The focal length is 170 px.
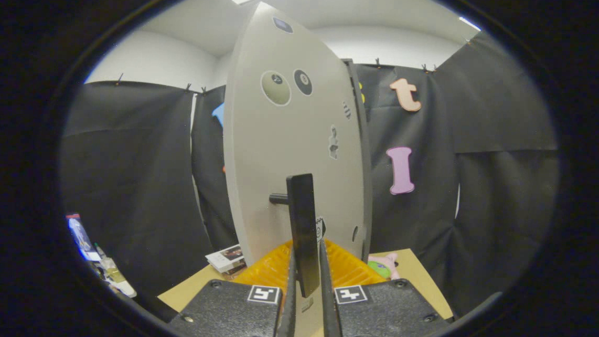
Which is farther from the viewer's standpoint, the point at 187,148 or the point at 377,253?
the point at 187,148

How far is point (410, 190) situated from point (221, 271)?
44.18 inches

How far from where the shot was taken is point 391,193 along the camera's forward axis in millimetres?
887

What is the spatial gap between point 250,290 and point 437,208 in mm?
1177

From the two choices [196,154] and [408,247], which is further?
[196,154]

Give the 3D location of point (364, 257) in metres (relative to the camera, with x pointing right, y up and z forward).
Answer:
(0.182, -0.286, 0.396)

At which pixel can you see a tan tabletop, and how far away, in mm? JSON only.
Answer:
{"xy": [423, 269], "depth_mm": 499}

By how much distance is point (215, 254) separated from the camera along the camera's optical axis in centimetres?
70.4

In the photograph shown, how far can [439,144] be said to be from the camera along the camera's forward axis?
79.5 centimetres

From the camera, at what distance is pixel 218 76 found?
1.281 metres

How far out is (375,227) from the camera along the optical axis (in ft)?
2.991

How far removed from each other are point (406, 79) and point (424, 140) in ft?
1.629

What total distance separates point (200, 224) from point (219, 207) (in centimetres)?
24.4

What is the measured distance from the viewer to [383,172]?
0.897 m

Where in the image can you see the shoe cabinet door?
(291, 141)

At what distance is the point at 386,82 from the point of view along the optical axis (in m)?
0.877

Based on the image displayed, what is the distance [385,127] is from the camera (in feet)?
2.916

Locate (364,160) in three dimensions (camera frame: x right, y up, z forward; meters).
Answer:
(0.159, 0.025, 0.400)
